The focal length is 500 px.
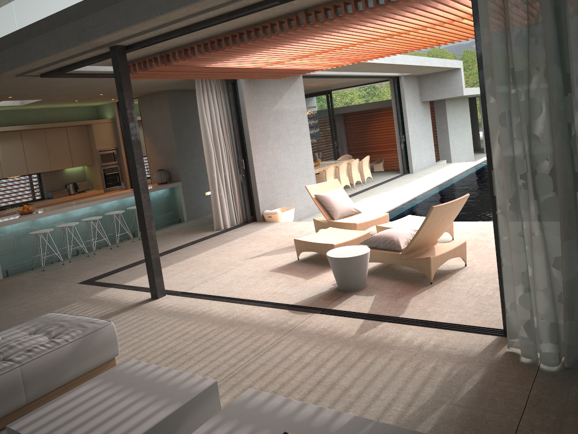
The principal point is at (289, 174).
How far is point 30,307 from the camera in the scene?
624cm

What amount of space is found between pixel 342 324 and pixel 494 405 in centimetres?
165

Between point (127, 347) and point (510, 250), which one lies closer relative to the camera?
point (510, 250)

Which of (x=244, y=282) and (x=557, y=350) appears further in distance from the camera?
(x=244, y=282)

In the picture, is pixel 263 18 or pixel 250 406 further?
pixel 263 18

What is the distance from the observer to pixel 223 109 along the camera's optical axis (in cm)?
987

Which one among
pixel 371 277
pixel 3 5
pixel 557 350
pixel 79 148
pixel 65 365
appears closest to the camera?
pixel 557 350

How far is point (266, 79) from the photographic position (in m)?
10.4

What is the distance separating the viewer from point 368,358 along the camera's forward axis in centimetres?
373

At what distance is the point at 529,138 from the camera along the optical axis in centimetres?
319

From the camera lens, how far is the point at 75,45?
535 cm

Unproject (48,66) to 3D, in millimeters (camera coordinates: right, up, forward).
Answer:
(-2996, 1351, 6207)

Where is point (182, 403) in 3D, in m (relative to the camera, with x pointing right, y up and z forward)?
(-0.63, -1.36, 2.97)

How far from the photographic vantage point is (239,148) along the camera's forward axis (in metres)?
9.91

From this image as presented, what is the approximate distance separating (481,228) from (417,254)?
2052 millimetres

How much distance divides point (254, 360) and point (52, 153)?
899cm

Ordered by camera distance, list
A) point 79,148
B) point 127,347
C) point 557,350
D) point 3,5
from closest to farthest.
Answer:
point 557,350
point 127,347
point 3,5
point 79,148

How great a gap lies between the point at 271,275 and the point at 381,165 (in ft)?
49.1

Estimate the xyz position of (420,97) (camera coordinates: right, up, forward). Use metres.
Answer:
(4.66, 2.74, 17.64)

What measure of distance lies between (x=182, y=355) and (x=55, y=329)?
41.8 inches

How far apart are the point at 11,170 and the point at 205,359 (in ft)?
27.2

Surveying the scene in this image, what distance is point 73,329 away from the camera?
159 inches

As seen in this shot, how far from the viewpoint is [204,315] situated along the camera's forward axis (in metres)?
5.13
